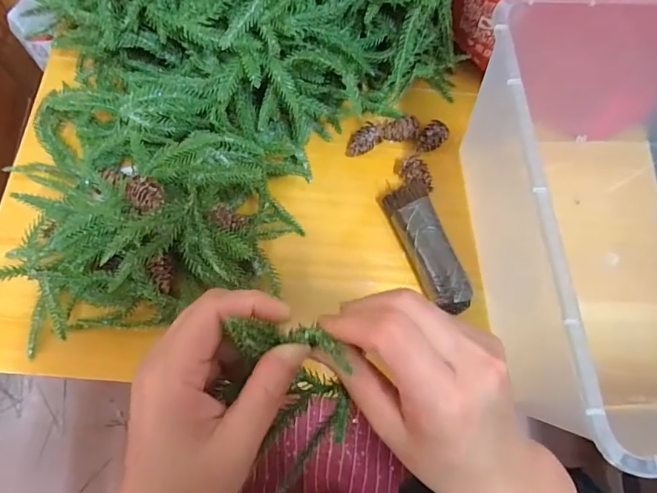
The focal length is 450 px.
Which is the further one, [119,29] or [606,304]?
[606,304]

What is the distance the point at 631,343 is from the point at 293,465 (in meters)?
0.309

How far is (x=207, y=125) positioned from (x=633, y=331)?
1.318 feet

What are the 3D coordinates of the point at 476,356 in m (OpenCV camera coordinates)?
(0.061, 0.045, 0.189)

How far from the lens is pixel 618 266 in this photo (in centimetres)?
41.5

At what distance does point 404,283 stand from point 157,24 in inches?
10.93

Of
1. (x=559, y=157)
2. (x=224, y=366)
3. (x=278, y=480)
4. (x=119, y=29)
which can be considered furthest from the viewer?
(x=559, y=157)

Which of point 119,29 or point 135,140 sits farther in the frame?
point 119,29

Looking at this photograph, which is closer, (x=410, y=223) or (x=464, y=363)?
(x=464, y=363)

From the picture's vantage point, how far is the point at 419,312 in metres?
0.192

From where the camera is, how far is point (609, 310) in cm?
41.0

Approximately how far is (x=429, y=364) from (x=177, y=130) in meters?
0.274

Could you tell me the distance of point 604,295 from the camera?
413mm

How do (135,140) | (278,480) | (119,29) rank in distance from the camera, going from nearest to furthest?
(135,140), (119,29), (278,480)

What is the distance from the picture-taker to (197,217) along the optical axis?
12.32 inches

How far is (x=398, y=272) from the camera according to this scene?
1.257 ft

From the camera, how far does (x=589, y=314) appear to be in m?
0.415

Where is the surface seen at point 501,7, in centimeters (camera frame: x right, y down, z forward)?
(11.6, -16.2, 30.9)

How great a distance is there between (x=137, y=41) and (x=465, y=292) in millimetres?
326

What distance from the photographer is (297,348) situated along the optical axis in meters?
0.202

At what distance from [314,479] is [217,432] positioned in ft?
0.800

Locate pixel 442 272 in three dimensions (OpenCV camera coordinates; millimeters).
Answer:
(89, 20, 361)

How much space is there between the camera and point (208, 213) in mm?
327
